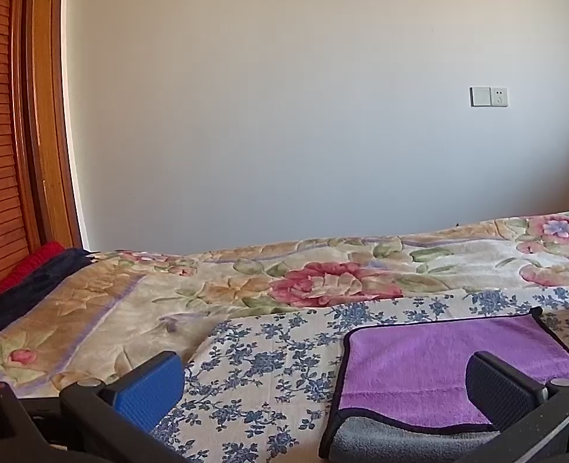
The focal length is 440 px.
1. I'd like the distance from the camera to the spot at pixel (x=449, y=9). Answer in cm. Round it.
160
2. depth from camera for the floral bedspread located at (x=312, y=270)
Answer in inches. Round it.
38
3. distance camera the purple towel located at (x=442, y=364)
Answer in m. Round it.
0.47
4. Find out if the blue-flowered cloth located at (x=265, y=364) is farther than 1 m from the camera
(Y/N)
N
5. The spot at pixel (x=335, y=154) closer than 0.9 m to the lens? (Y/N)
N
